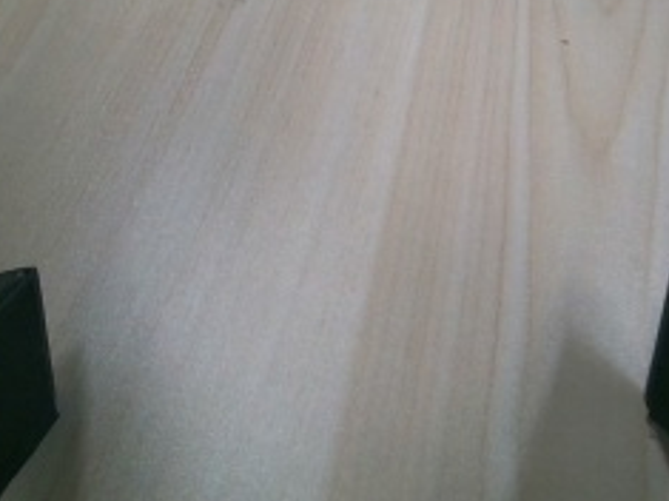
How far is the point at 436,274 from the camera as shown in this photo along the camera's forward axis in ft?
0.355

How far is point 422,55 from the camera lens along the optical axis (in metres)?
0.131

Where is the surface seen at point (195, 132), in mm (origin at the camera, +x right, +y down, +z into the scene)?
(-27, -23, 118)

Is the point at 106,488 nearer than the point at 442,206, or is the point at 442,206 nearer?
the point at 106,488

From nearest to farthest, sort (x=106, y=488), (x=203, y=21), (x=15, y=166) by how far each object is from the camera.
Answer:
1. (x=106, y=488)
2. (x=15, y=166)
3. (x=203, y=21)

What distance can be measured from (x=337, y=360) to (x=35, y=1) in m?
0.103

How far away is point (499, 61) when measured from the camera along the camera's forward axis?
0.433ft

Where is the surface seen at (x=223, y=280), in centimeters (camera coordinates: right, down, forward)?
(-1.9, 0.5, 10.4)

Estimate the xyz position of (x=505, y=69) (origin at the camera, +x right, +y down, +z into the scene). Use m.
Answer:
(0.035, -0.038, 0.131)

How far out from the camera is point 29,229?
106mm

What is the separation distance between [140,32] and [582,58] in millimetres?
94

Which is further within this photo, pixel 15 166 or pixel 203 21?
pixel 203 21

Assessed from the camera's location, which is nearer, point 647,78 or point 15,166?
point 15,166

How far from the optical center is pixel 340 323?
4.03 inches

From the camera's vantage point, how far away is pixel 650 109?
129 mm

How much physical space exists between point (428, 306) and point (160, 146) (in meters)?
0.058

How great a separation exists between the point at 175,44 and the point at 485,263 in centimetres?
7.7

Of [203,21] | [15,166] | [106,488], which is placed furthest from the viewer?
[203,21]

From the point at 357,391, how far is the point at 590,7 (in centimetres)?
10.3

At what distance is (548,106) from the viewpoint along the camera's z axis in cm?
12.7

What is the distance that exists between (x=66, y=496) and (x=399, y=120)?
88mm

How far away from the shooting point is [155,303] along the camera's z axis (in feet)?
0.333

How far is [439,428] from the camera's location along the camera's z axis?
9.6 centimetres
